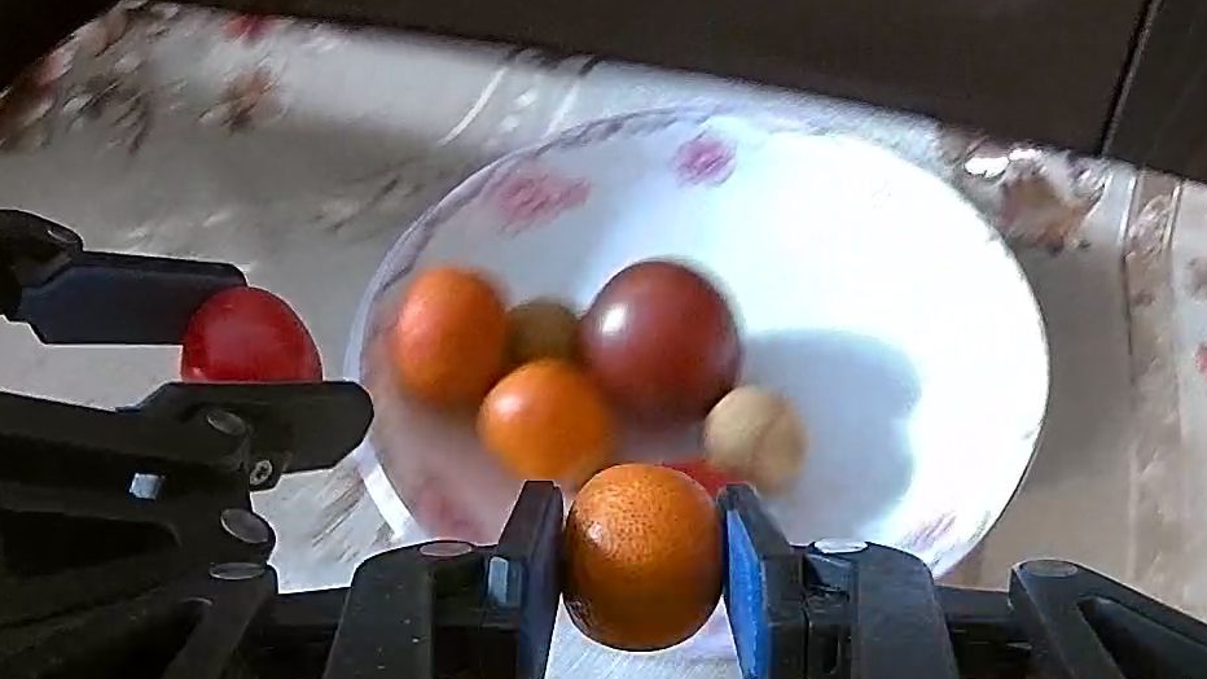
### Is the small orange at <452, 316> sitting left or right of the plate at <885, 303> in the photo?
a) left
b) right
a)

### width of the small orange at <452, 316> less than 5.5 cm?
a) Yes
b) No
a)

